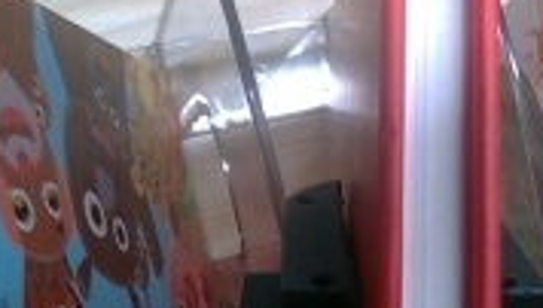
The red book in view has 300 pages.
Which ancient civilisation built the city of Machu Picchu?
Machu Picchu was built by the Inca civilisation.

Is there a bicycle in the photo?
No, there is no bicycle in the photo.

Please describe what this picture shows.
The picture shows a close view of an upright red-covered book with pale page edges, a black gripper-like part beside it, clear transparent panels, and a colourful cartoon illustration on the left.

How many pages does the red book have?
The red book has 300 pages.

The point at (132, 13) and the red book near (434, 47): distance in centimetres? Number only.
24.4

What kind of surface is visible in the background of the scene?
The background shows a light brown surface that resembles wood.

